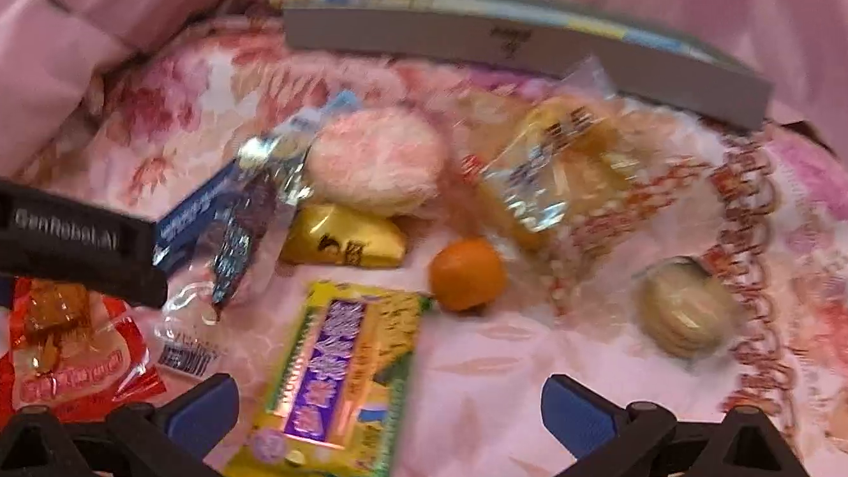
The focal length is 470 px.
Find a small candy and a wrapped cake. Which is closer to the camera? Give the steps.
Small candy: at (344, 240), depth ≈ 23.0 cm
Wrapped cake: at (565, 169), depth ≈ 19.7 cm
Depths: 19.7 < 23.0
Closer to the camera: wrapped cake
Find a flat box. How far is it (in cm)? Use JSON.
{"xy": [513, 41], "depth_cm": 25.5}
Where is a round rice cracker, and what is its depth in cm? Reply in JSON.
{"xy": [376, 169], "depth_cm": 22.8}
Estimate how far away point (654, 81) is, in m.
0.236
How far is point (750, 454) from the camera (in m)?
0.066
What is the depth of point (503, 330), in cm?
20.0
